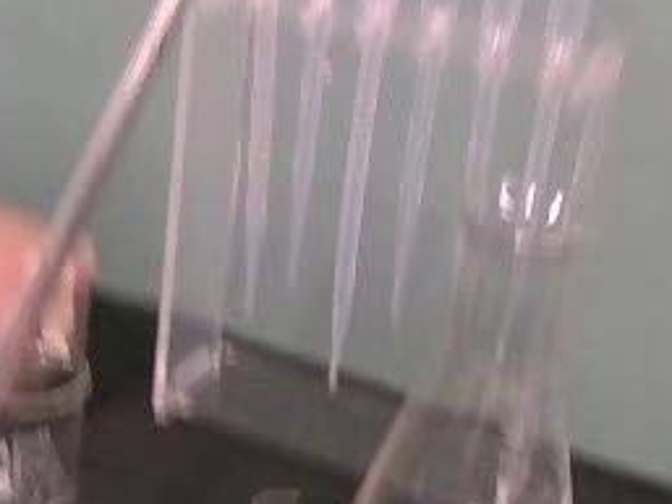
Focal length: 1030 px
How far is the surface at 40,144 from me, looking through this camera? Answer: 87.2cm
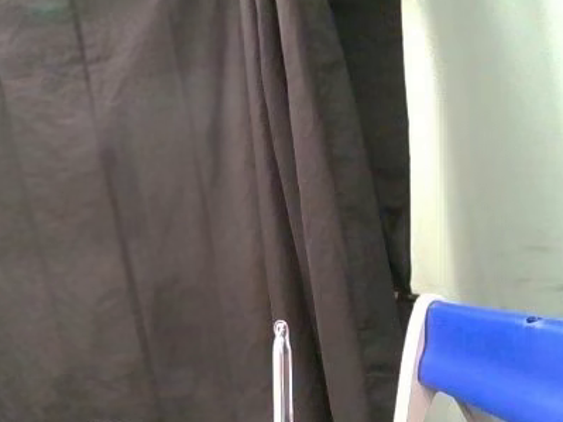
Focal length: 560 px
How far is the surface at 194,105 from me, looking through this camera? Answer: 117.2cm
